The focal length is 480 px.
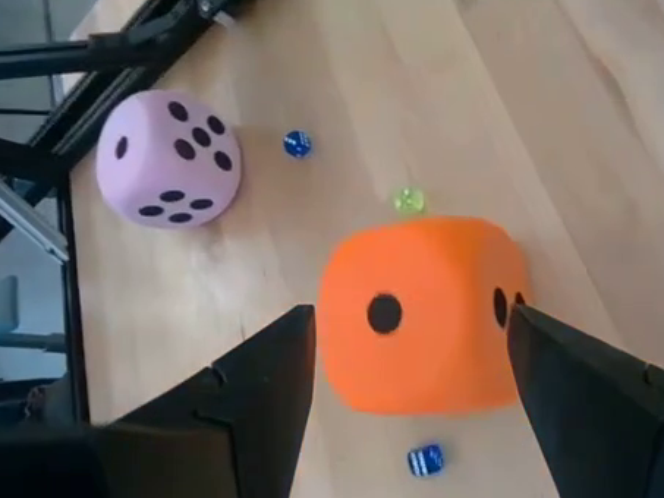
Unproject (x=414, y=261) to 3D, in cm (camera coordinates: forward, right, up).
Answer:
(18.8, 3.3, -0.5)

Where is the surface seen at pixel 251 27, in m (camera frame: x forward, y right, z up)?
(0.410, -0.068, 0.189)

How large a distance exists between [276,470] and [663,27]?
25.6 cm

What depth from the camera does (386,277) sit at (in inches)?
7.70

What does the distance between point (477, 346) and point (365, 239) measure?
0.065 m

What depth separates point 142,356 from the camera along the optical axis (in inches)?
17.44

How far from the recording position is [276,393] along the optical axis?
0.075 metres

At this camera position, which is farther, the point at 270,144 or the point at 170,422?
the point at 270,144

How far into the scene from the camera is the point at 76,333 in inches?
20.52

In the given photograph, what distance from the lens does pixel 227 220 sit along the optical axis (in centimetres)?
39.4

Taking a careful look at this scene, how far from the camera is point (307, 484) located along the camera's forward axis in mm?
308

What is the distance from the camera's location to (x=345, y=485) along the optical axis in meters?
0.290

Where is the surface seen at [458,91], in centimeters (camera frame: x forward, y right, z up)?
(27.7, 7.5, 9.4)

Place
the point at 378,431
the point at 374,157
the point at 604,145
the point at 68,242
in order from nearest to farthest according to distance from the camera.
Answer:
the point at 604,145
the point at 378,431
the point at 374,157
the point at 68,242

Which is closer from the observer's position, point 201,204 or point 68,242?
point 201,204

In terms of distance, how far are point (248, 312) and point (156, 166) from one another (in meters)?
0.122

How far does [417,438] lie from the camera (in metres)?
0.264

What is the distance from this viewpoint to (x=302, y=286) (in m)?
0.333

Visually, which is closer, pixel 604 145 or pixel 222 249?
pixel 604 145

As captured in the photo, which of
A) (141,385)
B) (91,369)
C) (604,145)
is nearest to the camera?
(604,145)

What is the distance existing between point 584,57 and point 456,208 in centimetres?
10.2

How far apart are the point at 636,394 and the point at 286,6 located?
395mm

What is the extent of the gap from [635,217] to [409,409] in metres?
0.137
